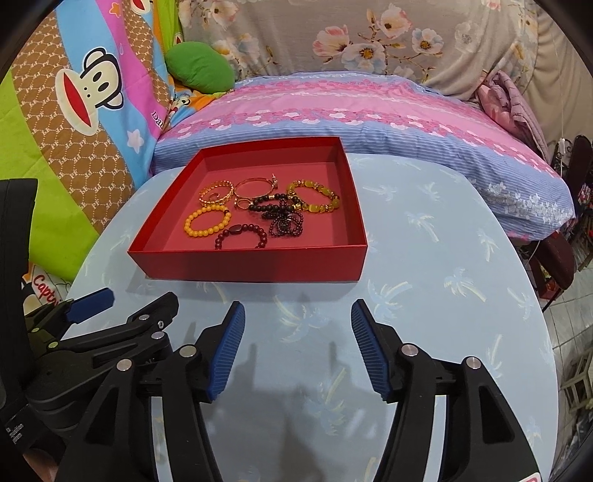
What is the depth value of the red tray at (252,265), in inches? Roughly 7.8 inches from the viewpoint.
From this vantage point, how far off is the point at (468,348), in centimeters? Somewhere near 15.2 centimeters.
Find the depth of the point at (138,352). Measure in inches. Depth: 3.0 inches.
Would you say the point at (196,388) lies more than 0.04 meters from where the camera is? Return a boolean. true
